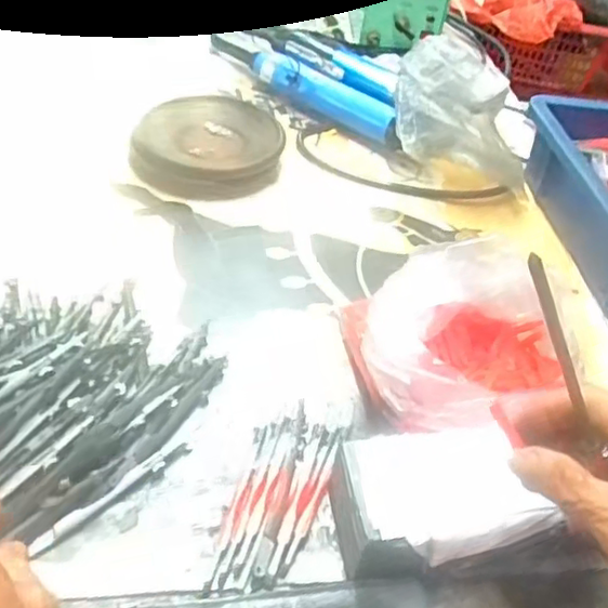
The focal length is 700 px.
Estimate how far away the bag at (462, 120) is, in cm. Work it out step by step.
Edge pixels: (459, 38), (459, 179)
True span ≈ 12.4 cm
Apparent span = 179 - 38 = 141 px
Depth = focal length * true span / apparent span = 700 * 12.4 / 141 = 61.6 cm
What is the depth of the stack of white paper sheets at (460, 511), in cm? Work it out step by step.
Edge pixels: (339, 550), (559, 510)
True span ≈ 11.3 cm
Apparent span = sqrt((559 - 339)^2 + (550 - 510)^2) = 224 px
Depth = focal length * true span / apparent span = 700 * 11.3 / 224 = 35.3 cm
